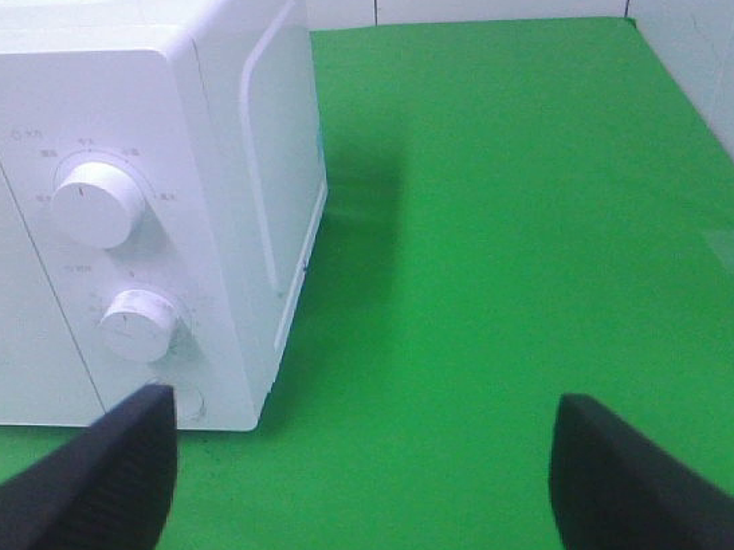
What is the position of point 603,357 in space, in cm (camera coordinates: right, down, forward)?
(15.7, 5.5, 44.9)

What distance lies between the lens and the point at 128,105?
0.286 m

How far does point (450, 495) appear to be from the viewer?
378 mm

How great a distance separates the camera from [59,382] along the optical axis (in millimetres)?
399

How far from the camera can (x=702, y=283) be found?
0.499 m

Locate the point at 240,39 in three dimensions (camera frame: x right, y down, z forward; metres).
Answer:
(-0.069, -0.128, 0.365)

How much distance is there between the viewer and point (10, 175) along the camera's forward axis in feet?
1.030

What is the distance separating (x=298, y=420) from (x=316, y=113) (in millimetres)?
274

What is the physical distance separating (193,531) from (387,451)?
0.382ft

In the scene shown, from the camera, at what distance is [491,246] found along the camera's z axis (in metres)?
0.557

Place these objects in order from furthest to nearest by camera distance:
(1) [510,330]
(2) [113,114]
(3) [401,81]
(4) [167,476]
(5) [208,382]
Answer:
(3) [401,81] > (1) [510,330] > (5) [208,382] > (2) [113,114] > (4) [167,476]

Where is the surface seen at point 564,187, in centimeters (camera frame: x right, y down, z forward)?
(18.2, -8.1, 61.7)

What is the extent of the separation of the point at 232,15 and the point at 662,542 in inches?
13.01

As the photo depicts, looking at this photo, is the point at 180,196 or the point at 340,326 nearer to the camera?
the point at 180,196

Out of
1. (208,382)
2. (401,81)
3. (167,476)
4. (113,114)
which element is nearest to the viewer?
(167,476)

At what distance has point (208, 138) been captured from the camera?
318 mm

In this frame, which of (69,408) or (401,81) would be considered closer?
(69,408)

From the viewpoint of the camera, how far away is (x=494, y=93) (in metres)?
0.789

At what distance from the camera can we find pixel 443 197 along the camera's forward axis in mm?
622

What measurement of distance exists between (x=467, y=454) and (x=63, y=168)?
0.874ft

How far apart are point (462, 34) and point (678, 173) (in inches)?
17.59

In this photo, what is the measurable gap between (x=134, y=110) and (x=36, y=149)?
53 millimetres

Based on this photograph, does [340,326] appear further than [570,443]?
Yes
